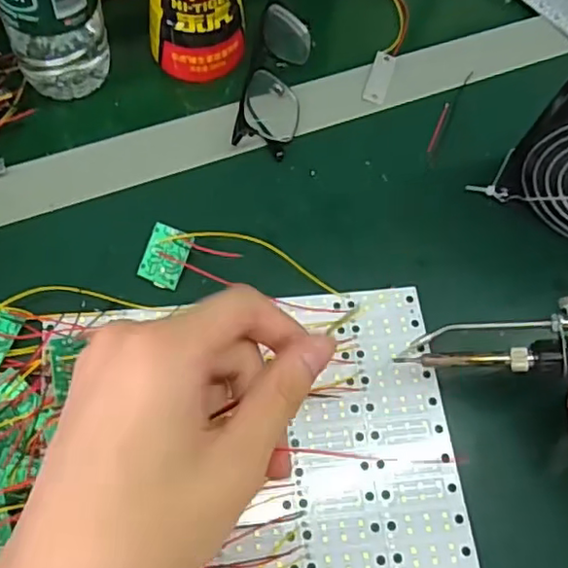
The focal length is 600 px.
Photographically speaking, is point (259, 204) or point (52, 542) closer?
point (52, 542)

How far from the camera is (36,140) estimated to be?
46.3cm

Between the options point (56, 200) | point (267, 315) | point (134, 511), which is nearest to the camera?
point (134, 511)

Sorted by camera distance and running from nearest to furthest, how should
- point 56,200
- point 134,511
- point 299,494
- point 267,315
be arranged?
1. point 134,511
2. point 267,315
3. point 299,494
4. point 56,200

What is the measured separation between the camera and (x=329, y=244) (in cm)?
39.8

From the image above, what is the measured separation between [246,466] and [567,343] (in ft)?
0.63

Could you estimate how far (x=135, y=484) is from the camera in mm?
177

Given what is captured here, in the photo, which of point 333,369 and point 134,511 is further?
point 333,369

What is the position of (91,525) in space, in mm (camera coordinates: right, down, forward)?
(-56, 71, 173)

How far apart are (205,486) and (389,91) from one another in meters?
0.34

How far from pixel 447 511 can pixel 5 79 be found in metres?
0.41

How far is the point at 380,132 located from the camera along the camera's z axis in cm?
43.4

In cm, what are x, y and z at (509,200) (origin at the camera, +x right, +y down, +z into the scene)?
(14.8, -5.5, 41.2)

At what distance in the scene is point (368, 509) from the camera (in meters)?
0.33

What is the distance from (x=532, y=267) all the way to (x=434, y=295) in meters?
0.07

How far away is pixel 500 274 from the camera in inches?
15.51

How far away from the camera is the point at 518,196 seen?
1.335 feet

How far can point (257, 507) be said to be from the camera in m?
0.33

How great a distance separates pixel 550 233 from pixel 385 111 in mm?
139

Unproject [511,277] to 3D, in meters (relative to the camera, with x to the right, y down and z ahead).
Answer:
(0.143, -0.004, 0.395)

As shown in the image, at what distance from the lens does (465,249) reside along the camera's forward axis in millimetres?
399

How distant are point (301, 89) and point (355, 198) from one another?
0.311 ft
